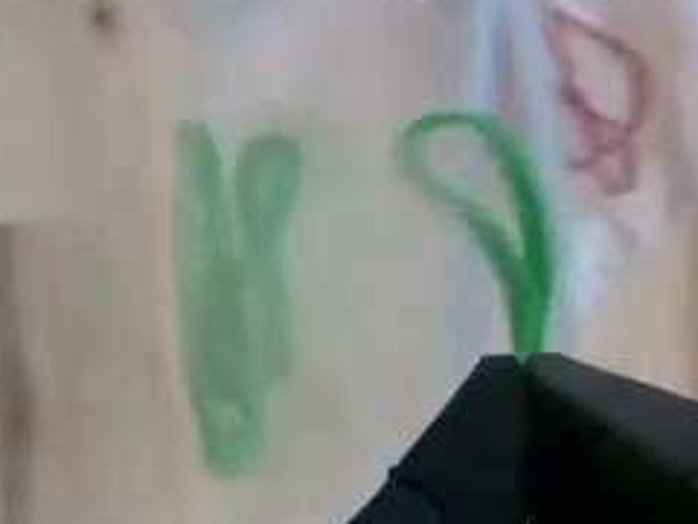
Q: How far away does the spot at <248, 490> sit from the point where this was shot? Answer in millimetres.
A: 293
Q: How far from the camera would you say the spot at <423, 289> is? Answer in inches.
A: 13.0
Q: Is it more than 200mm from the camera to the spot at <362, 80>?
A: Yes
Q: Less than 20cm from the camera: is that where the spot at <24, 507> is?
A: No
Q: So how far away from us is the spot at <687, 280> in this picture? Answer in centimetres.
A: 40.4
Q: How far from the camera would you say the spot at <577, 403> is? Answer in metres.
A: 0.086
